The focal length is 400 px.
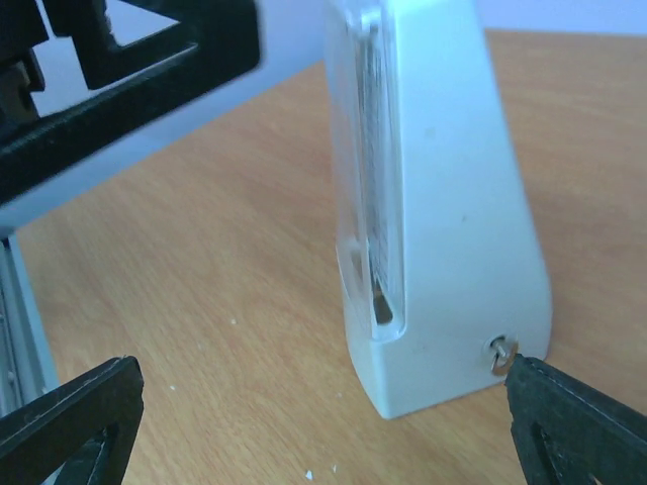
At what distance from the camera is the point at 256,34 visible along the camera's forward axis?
0.090 m

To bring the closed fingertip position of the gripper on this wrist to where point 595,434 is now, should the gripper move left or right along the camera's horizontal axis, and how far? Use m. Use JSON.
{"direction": "right", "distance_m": 0.045}

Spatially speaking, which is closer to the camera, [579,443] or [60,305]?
[579,443]

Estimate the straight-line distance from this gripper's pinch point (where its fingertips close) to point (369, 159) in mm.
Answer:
90

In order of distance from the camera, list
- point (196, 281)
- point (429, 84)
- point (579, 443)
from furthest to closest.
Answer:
point (196, 281), point (429, 84), point (579, 443)

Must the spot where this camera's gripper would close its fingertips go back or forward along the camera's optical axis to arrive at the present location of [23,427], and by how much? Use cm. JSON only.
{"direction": "back", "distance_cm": 3.4}

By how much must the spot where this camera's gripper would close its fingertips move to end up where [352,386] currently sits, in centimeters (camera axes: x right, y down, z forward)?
(1.9, 5.6, 14.7)

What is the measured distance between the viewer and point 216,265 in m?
0.357

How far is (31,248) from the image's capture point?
18.01 inches

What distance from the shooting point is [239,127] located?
566 millimetres

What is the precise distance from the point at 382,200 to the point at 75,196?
0.513 metres

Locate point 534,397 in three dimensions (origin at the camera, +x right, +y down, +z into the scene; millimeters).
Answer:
(45, 33, 82)

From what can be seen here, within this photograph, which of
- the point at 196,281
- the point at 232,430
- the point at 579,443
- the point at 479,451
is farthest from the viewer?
the point at 196,281

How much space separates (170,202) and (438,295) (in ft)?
1.203

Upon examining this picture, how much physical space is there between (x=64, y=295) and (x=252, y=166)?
23.7 cm

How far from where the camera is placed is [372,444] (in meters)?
0.215

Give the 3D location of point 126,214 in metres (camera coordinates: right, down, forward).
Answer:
(-0.226, -0.029, 0.461)

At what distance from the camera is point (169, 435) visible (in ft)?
0.810

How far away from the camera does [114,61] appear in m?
0.170

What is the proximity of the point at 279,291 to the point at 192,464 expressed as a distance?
131 mm

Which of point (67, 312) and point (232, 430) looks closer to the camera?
point (232, 430)

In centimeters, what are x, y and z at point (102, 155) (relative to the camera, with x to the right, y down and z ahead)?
(-32.6, -12.6, 58.9)

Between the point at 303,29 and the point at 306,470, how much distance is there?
72.7cm

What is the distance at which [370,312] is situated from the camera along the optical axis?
19.3cm

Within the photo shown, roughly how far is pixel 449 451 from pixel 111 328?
0.273m

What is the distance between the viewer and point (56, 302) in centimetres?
37.2
